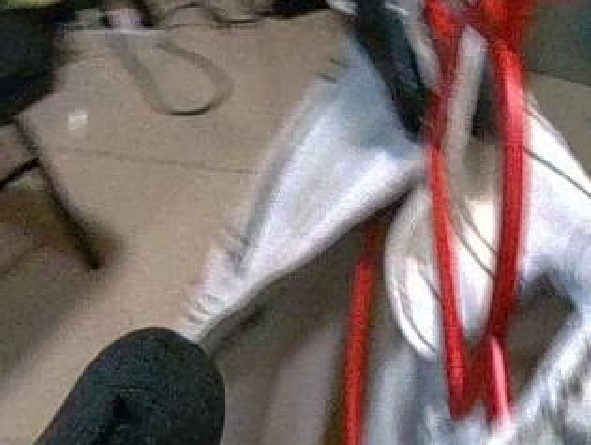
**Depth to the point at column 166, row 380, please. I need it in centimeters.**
I'd say 8.0 cm.

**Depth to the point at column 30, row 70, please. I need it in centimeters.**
I'd say 89.6 cm.

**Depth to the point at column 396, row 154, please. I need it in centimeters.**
I'd say 20.8 cm.

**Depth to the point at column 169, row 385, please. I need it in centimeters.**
I'd say 8.0 cm.

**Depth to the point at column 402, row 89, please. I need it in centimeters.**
I'd say 20.2 cm.

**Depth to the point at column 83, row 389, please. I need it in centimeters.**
I'd say 8.4 cm.

